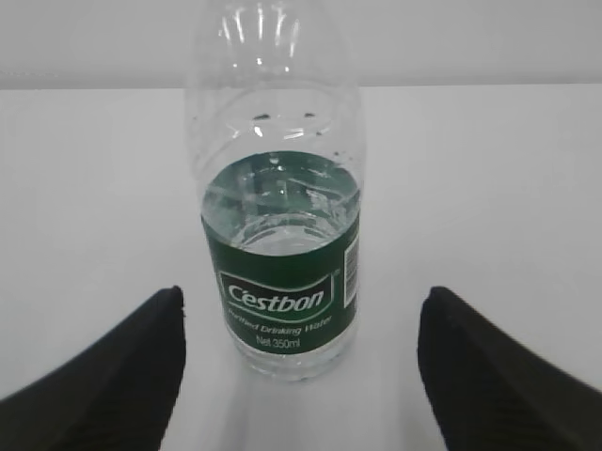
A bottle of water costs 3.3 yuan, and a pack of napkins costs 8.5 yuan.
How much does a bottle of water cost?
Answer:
3.3 yuan
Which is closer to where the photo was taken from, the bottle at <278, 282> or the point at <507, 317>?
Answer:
bottle at <278, 282>
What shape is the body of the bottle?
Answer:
Roughly cylindrical
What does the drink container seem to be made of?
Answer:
It seems to be made of clear plastic.
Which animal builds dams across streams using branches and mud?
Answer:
The beaver
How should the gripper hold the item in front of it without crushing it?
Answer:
Grip it gently around the sides.
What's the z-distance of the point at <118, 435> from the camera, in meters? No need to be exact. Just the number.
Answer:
0.08
